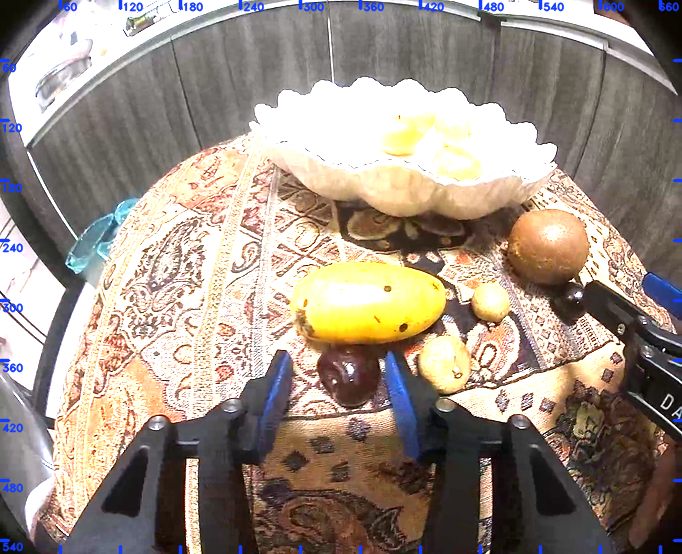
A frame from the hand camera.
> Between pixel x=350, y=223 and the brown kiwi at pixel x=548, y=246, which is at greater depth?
pixel x=350, y=223
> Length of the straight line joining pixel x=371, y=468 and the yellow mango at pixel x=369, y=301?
7.2 centimetres
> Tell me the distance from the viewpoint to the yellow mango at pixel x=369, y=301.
10.1 centimetres
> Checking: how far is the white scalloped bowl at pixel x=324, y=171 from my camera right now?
13.9 centimetres
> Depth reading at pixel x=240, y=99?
51.5 centimetres
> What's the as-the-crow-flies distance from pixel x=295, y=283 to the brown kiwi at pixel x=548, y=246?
15.5 centimetres
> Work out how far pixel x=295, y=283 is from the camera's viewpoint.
15.5 centimetres
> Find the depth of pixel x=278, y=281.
15.6 centimetres
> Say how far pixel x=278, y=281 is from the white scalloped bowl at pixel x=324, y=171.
7.1 centimetres
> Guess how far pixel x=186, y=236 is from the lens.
18.5 centimetres
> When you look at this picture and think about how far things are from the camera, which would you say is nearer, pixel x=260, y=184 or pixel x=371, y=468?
pixel x=371, y=468
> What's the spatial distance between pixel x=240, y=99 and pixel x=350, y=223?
61.5 centimetres
